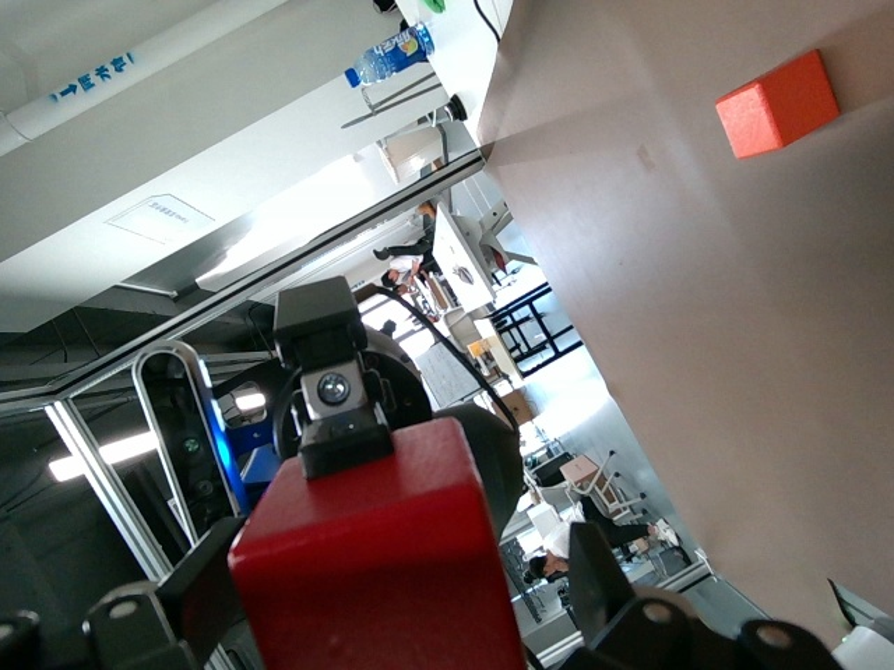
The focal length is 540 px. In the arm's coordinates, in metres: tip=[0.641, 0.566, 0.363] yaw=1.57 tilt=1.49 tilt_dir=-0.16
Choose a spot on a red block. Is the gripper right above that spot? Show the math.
Red block: pixel (787, 103)
Spot straight below the gripper: right of the picture
Error right in the picture: about -0.080 m
Error up in the picture: about -0.185 m
Picture right, in the arm's axes = (cos(yaw), sin(yaw)) = (cos(1.57), sin(1.57)) = (0.001, 1.000)
Picture up, in the arm's axes = (-sin(yaw), cos(yaw)) = (-1.000, 0.001)
Move = error right * picture right + error up * picture up = -0.080 * (0.001, 1.000) + (-0.185) * (-1.000, 0.001) = (0.185, -0.080) m
Target = tip + move = (0.641, 0.566) + (0.185, -0.080) = (0.826, 0.486) m
Distance to move = sqrt(0.185^2 + (-0.080)^2) = 0.202 m
Lined up (within 0.02 m)? 0.202 >= 0.02, so no
